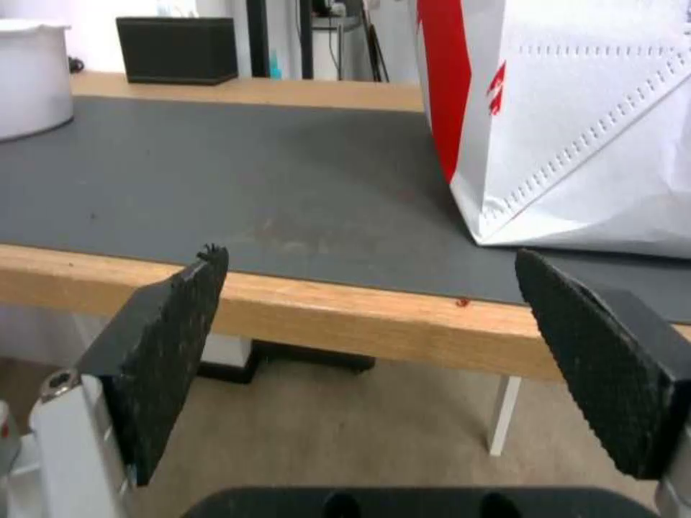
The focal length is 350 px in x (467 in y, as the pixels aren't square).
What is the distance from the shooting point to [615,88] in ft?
0.693

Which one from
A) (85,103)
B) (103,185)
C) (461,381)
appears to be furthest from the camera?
(461,381)

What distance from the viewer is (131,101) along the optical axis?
61.7cm

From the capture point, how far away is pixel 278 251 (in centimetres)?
25.8

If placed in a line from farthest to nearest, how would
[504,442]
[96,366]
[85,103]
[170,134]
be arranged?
[504,442] → [85,103] → [170,134] → [96,366]

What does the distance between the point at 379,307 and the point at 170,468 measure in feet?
3.413

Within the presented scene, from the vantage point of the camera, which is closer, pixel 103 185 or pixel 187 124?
pixel 103 185

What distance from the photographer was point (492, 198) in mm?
246

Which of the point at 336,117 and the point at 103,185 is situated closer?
the point at 103,185

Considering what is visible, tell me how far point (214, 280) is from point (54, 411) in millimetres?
54

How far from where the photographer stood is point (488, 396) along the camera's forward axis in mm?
1173

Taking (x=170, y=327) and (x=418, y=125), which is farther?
(x=418, y=125)

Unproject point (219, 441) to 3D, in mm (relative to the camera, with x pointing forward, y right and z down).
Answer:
(1063, -389, 417)

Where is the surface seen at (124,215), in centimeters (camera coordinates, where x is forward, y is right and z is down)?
(29.7, -19.0, -2.8)

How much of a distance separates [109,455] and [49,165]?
435mm

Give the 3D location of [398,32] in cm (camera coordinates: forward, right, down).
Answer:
(272.6, 39.6, -132.5)

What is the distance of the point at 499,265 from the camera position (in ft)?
0.803

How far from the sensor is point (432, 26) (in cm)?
26.2

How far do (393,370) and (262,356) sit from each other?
1.584 ft

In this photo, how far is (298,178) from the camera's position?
35.3cm

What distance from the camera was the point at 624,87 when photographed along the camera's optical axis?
21.0 centimetres

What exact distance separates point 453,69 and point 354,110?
1.083 ft

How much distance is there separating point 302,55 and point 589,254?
4.646ft
